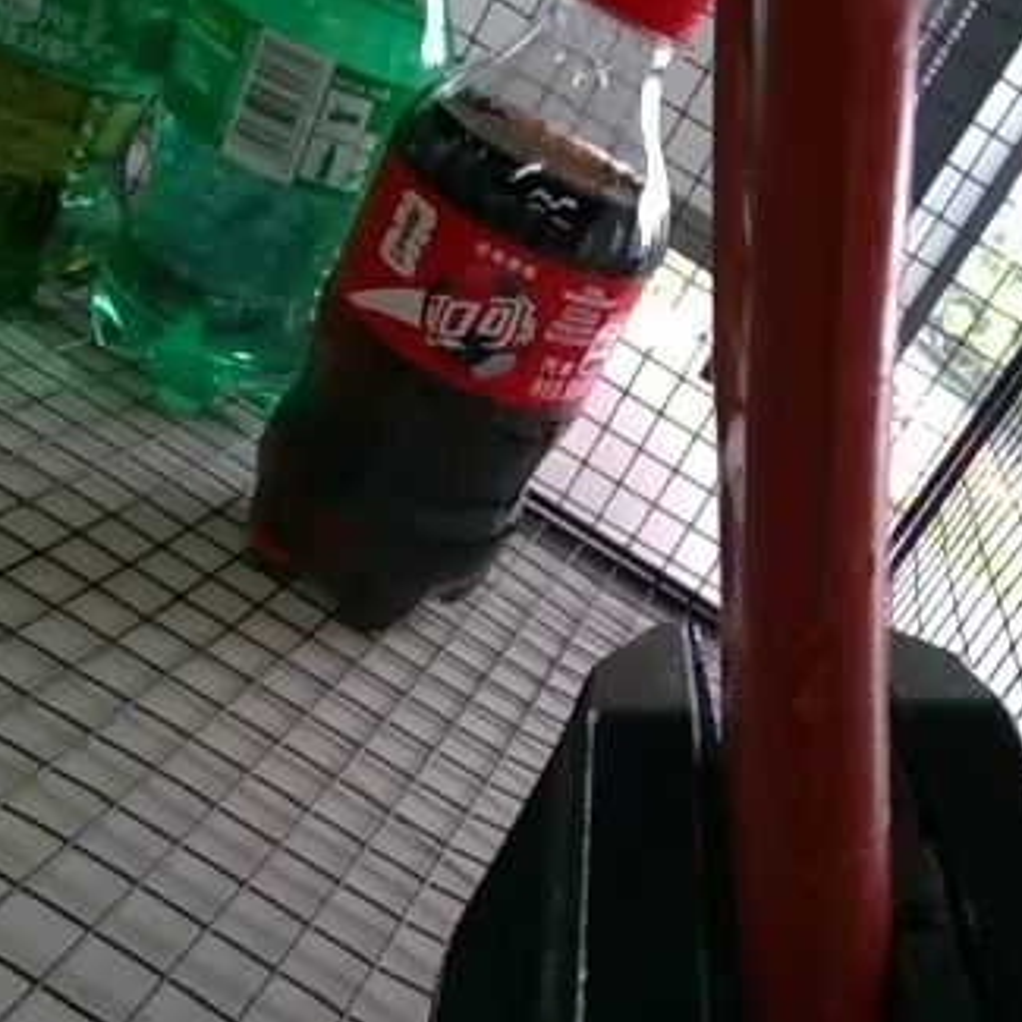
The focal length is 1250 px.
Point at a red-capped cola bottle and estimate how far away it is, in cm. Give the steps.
Position in the image: (460, 278)
Opposite edges: (366, 197), (617, 333)
Apparent size = √((617 − 366)² + (333 − 197)²) = 285 px
Physical size ≈ 5.6 cm
Depth = focal length × physical size ÷ apparent size = 1250 × 5.6 ÷ 285 = 24.6 cm
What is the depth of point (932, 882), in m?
0.065
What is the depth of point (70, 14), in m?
0.271
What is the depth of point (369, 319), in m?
0.244
